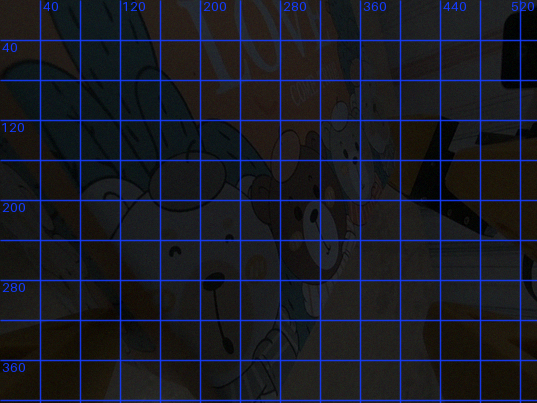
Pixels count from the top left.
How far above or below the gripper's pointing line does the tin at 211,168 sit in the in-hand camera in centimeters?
Viewed through the wrist-mounted camera, the tin at 211,168 is displaced vertically from the gripper's boresight by 4cm up.
